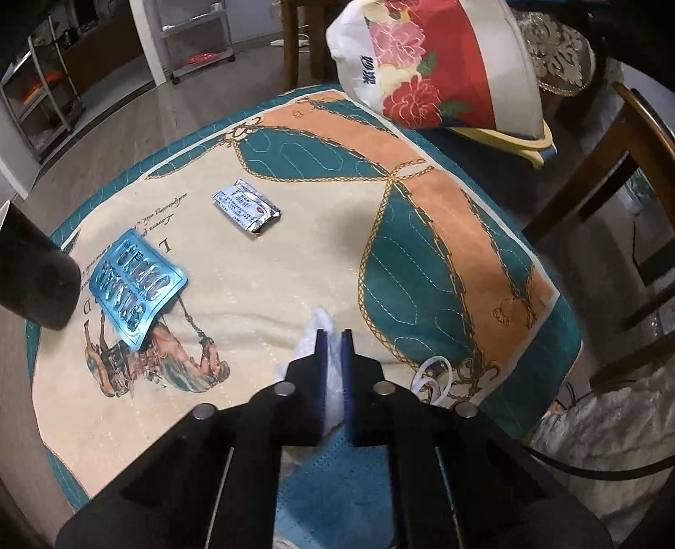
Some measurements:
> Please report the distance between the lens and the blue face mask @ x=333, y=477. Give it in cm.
10.9 centimetres
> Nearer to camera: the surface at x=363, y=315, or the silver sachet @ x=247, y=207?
the surface at x=363, y=315
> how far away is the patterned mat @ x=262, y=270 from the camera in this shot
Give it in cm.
16.8 centimetres
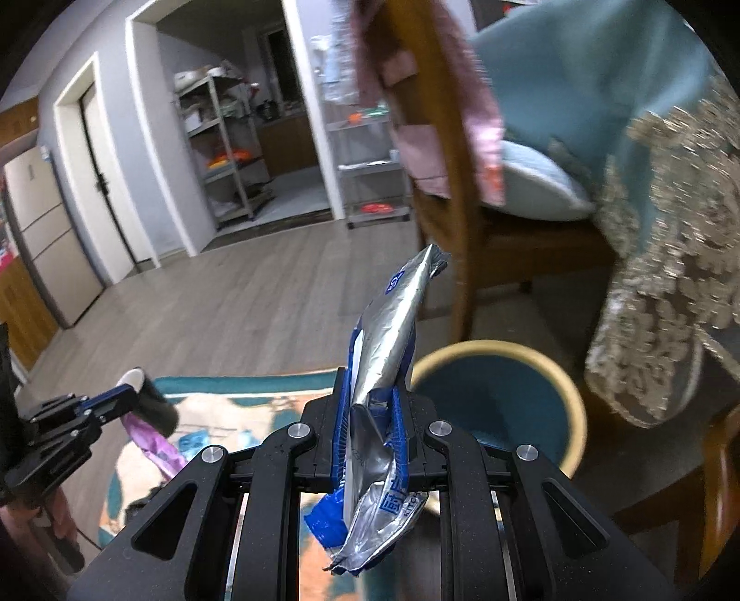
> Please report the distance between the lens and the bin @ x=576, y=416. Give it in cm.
27.0 centimetres
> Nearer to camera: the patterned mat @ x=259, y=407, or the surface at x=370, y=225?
the patterned mat @ x=259, y=407
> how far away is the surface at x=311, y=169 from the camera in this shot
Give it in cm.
323.1 centimetres
